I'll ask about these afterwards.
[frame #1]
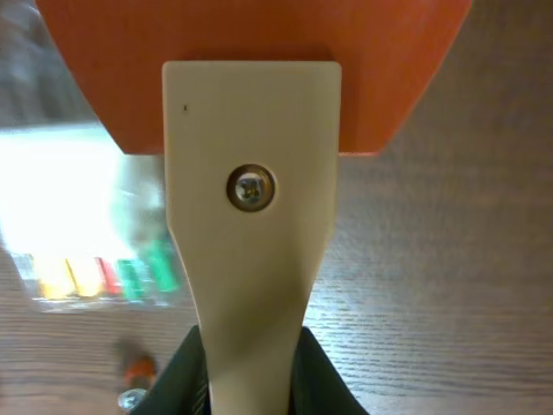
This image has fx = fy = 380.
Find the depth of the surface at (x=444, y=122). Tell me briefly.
About 18.4 cm from the camera.
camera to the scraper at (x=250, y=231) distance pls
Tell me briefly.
Approximately 6.6 cm.
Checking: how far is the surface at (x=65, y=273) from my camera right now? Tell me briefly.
Roughly 16.3 cm.
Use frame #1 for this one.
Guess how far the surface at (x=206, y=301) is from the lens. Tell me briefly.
7.0 cm.
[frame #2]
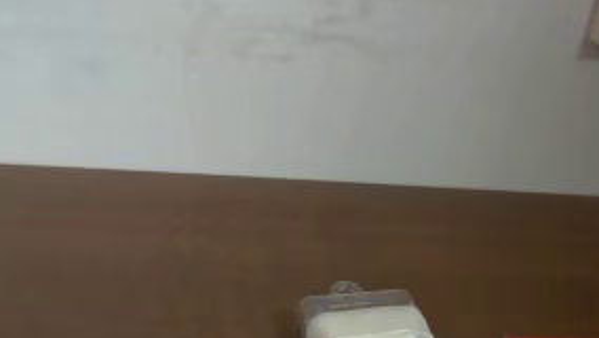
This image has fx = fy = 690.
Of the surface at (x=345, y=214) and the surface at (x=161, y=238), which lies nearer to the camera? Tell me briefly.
That would be the surface at (x=161, y=238).
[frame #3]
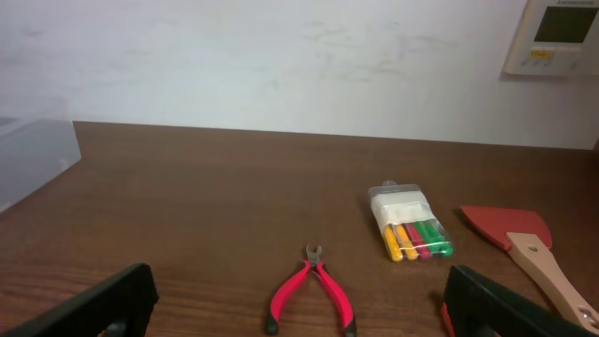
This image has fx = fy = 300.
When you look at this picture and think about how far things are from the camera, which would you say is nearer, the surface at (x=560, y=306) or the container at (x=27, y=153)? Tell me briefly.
It looks like the surface at (x=560, y=306) is nearer.
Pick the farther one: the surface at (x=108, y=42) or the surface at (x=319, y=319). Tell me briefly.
I'd go with the surface at (x=108, y=42).
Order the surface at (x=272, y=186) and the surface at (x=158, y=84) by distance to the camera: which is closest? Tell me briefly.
Closer: the surface at (x=272, y=186)
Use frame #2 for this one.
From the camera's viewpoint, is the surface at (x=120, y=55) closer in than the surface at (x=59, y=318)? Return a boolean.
False
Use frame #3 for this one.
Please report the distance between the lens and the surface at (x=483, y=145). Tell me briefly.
I'd estimate 61.6 cm.
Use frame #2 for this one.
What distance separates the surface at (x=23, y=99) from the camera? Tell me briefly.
It's about 59.1 cm away.
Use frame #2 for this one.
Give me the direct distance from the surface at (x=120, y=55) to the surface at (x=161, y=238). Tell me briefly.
~17.5 cm
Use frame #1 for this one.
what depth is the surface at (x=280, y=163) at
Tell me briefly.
Looks like 6.4 cm.
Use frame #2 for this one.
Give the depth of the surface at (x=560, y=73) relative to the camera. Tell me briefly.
The camera is 66.4 cm from the surface at (x=560, y=73).
